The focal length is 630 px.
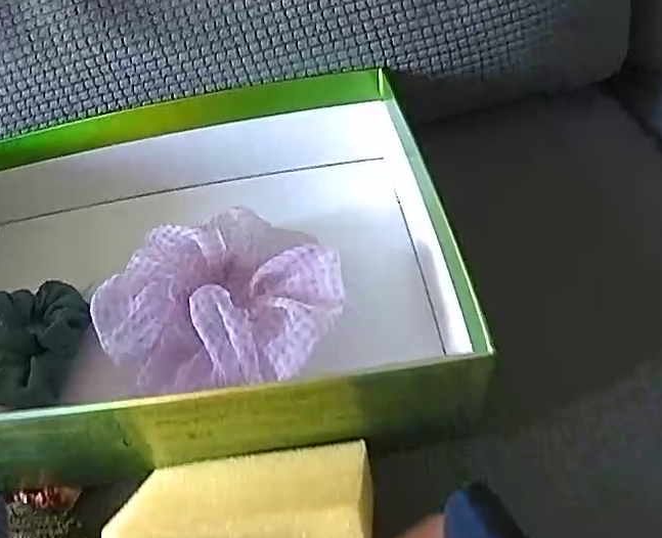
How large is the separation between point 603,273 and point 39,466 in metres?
0.310

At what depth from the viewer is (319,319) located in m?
0.267

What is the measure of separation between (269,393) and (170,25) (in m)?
0.222

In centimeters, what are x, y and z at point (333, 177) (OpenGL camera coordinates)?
(0.2, 5.9, -40.0)

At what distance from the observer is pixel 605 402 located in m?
0.280

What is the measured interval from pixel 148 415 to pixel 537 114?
349 millimetres

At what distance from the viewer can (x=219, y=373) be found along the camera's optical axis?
0.881 ft

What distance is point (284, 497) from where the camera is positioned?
201mm

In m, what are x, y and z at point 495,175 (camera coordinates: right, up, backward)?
(0.107, 0.060, -0.389)

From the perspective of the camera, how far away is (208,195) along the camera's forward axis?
395mm

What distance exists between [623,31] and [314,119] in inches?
10.19

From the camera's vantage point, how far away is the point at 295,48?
0.344 metres

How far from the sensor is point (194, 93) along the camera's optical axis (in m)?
0.355

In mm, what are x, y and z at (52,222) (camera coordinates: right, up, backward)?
(-187, 34, -393)

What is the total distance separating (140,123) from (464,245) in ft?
0.672

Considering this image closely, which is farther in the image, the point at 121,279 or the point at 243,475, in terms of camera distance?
the point at 121,279

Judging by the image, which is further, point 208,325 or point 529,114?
point 529,114

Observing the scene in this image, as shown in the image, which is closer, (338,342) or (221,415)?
(221,415)

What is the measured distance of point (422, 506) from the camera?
0.253m

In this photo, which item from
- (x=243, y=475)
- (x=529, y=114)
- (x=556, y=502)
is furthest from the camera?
(x=529, y=114)

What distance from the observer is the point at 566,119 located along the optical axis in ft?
1.407

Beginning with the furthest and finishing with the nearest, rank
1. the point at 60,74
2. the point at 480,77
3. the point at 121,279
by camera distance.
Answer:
the point at 480,77
the point at 60,74
the point at 121,279

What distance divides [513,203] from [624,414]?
0.150m
